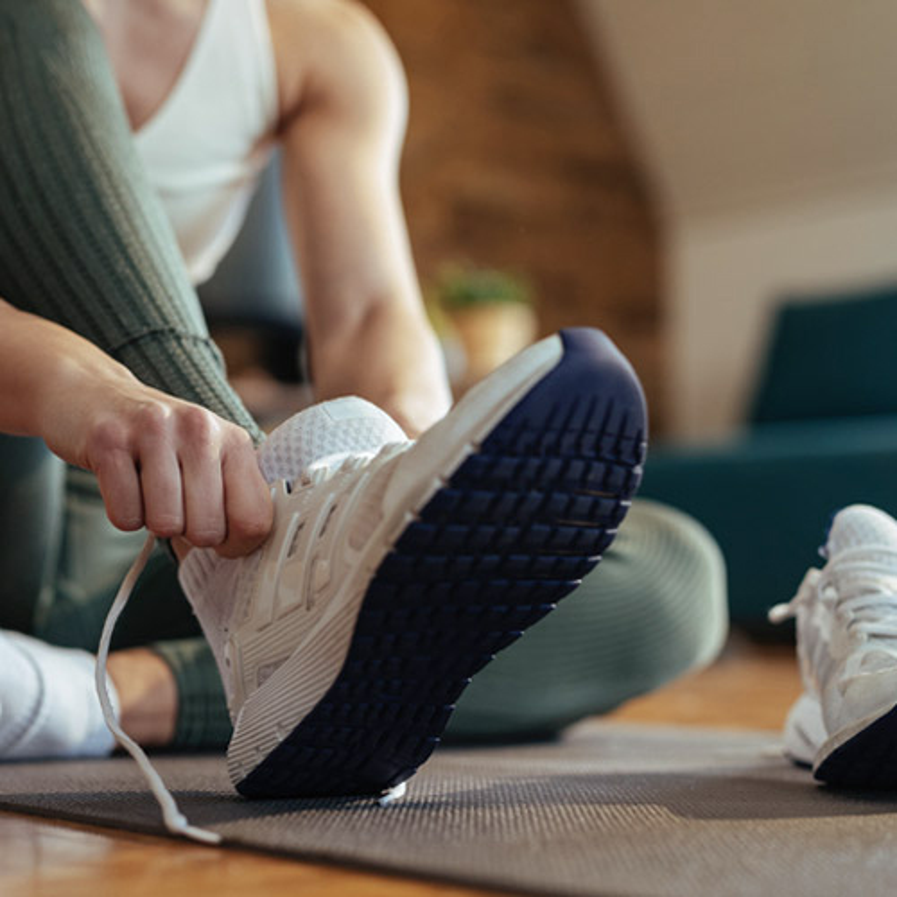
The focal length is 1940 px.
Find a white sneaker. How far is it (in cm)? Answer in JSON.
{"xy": [418, 569], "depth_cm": 82.1}
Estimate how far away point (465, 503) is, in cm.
81.0
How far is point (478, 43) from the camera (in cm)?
380.5
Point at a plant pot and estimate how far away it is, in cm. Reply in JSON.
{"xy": [492, 334], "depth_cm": 304.7}
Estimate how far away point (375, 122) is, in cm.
141.4
